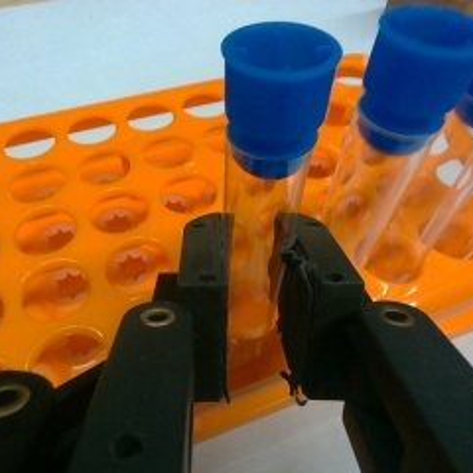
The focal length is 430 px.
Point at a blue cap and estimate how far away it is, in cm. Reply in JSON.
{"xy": [414, 44], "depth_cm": 5.1}
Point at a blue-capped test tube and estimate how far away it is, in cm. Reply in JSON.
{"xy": [393, 136], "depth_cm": 6.8}
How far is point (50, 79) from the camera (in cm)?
27.4
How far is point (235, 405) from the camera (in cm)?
9.5
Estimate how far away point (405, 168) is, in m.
0.073
